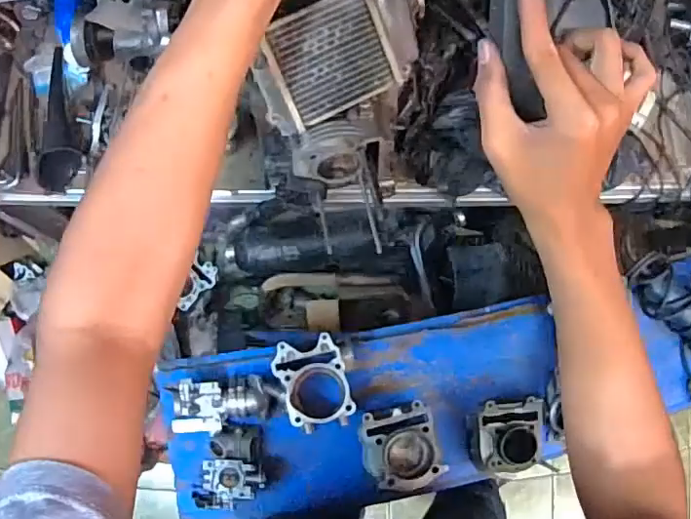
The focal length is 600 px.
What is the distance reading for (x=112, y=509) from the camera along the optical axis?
25.7cm

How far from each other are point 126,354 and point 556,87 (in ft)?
0.907

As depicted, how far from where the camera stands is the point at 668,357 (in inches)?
35.21

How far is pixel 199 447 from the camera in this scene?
2.774 ft

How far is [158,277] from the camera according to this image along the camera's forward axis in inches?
13.11

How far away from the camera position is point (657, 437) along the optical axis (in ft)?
1.171

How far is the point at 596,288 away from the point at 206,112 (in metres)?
0.262

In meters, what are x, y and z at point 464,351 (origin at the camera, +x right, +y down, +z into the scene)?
(0.186, 0.145, 0.924)

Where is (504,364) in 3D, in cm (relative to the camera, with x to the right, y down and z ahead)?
(24.3, 16.4, 89.4)

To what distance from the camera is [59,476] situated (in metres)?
0.246

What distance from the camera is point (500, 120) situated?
33.2cm

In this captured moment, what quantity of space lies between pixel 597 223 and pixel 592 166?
1.66 inches

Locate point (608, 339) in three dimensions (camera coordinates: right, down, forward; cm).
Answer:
(16.8, 5.5, 35.8)

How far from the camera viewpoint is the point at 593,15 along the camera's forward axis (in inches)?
33.62

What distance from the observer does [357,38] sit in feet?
2.271
